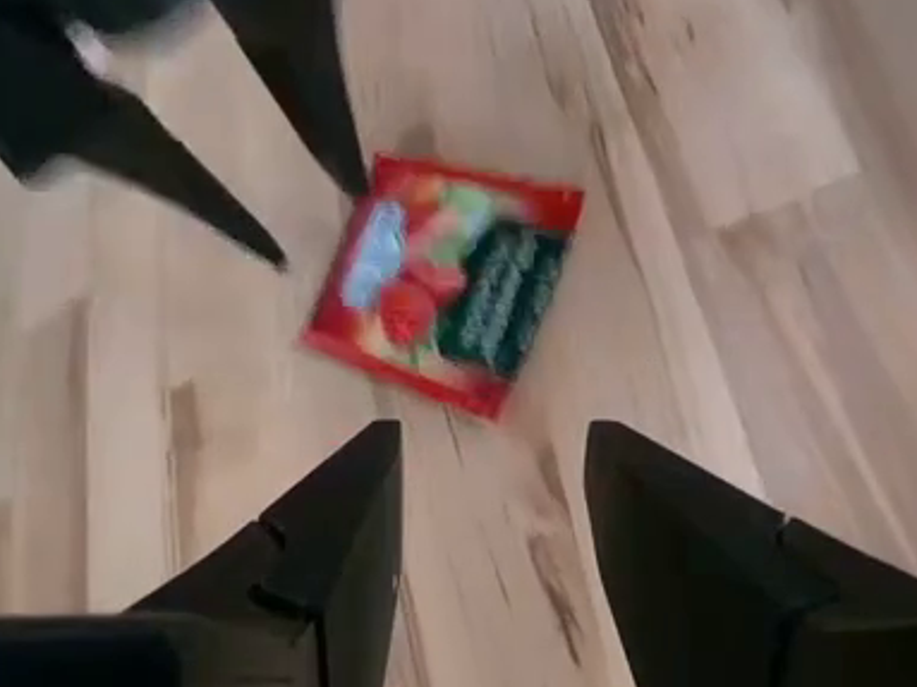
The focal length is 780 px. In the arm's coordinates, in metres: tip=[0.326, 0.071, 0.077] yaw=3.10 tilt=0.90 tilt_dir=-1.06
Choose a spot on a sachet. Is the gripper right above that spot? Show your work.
Sachet: pixel (448, 281)
Spot straight below the gripper: (680, 515)
Gap right in the picture ≈ -0.054 m
Gap up in the picture ≈ 0.067 m
Picture right, in the arm's axes = (cos(yaw), sin(yaw)) = (cos(3.10), sin(3.10)) = (-0.999, 0.042)
Picture up, in the arm's axes = (-sin(yaw), cos(yaw)) = (-0.042, -0.999)
Move = gap right * picture right + gap up * picture up = -0.054 * (-0.999, 0.042) + 0.067 * (-0.042, -0.999) = (0.051, -0.069) m
Goal = tip + move = (0.326, 0.071) + (0.051, -0.069) = (0.377, 0.002) m
Distance to move = sqrt(0.051^2 + (-0.069)^2) = 0.086 m
Lined up (within 0.02 m)? 0.086 >= 0.02, so no
